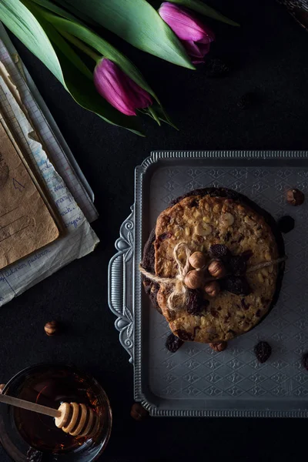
Can you tell if the purple tulip flower at column 119, row 88 is more than 50 inches away from the camera? True or false?
False
What's the camera depth reading for the round cake?
In camera coordinates, the round cake has a depth of 26.1 inches.
What distance separates the hazelnut cluster from the camera?
The camera's distance to the hazelnut cluster comes out to 26.2 inches.
Roughly how far is the round cake at column 222, row 269 from the green tulip leaf at column 108, row 54 in the actual scene?
The distance separating the round cake at column 222, row 269 and the green tulip leaf at column 108, row 54 is roughly 8.2 inches.
